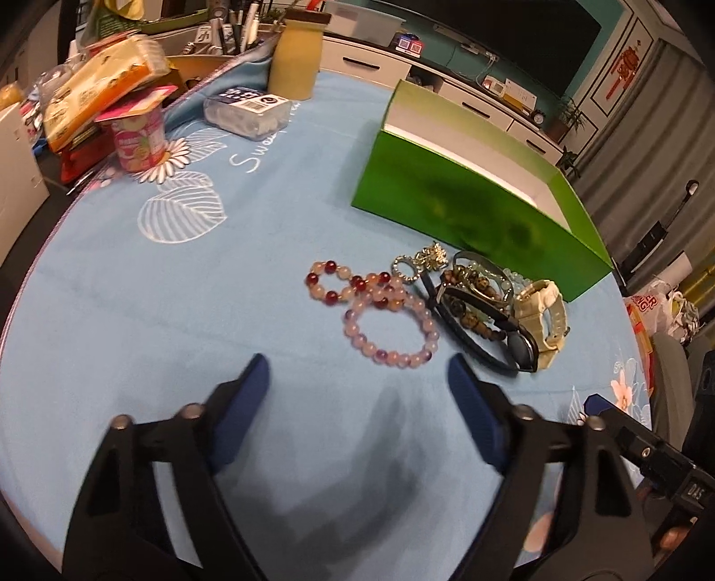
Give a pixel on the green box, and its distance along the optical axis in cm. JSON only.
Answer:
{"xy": [469, 215], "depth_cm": 20.1}

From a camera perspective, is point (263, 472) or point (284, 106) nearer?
point (263, 472)

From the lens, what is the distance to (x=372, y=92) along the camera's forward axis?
0.405m

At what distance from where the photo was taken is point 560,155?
1.647 metres

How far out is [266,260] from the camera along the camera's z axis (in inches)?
6.69

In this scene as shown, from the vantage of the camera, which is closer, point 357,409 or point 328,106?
point 357,409

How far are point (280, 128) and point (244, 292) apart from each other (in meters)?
0.206

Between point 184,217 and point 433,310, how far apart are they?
193 mm

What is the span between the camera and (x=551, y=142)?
1.589 metres

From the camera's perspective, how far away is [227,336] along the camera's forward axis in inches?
5.39

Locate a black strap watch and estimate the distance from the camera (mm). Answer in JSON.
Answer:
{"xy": [487, 333], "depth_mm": 186}

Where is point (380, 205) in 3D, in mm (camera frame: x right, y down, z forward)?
(18, -62, 213)

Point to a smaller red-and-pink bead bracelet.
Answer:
(346, 281)

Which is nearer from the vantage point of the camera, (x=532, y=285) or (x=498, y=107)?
(x=532, y=285)

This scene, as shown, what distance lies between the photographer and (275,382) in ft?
0.434

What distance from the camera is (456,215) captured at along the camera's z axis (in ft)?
0.670

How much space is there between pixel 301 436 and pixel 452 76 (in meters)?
1.998

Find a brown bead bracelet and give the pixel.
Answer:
[476,286]

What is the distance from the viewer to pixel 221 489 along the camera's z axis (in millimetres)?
92

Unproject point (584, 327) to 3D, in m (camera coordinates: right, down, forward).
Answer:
(0.276, 0.054, 0.246)

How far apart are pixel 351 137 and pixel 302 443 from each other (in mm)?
302
